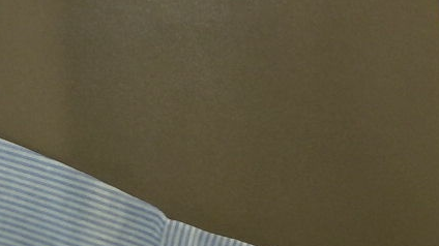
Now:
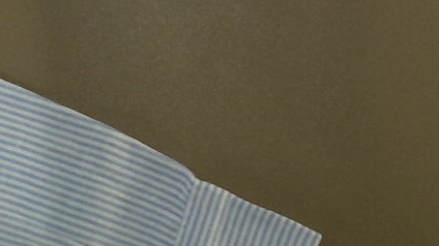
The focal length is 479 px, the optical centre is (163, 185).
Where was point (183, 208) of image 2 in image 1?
[158, 244]
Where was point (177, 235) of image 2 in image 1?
out of view
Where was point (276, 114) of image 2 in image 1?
[235, 163]
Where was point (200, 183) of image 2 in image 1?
[170, 222]
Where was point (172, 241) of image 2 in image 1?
out of view
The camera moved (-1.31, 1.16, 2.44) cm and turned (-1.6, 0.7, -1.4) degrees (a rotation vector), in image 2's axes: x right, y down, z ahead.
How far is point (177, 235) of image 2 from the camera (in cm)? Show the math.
Match in image 1: out of view, so can't triangulate
Depth by eye ≈ 17.0 cm
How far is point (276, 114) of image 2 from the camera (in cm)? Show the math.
Match in image 1: (235, 163)
Lens distortion: small
Corrected for the turn = (235, 163) rotated by (1.6, -0.7, 1.4) degrees = (230, 151)
Disparity in x = 230 - 276 = -46 px
Pixels from centre = 230 - 163 = 67 px
Depth = (focal length × move right - pixels from centre × move ahead) / disparity = (479 × (-1.31) - 67 × 2.44) / (-46) = (-627.49 - 163.48) / (-46) = -790.97 / (-46) = 17.2 cm
